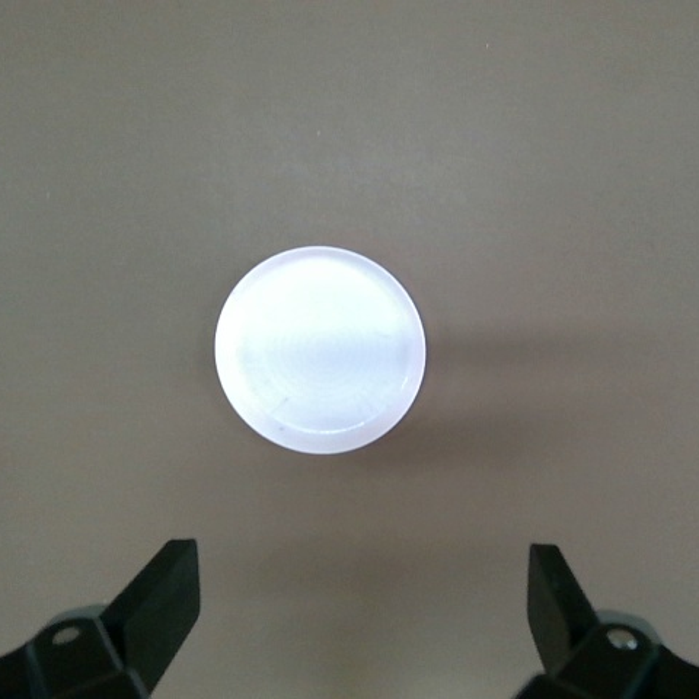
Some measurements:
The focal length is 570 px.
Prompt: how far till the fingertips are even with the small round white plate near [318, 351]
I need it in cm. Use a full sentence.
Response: Along the gripper's pointing direction, the small round white plate near [318, 351] lies ahead of the fingertips by 35.6cm.

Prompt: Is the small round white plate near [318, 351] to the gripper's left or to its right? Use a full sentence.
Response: Relative to my fingers, the small round white plate near [318, 351] is on my left.

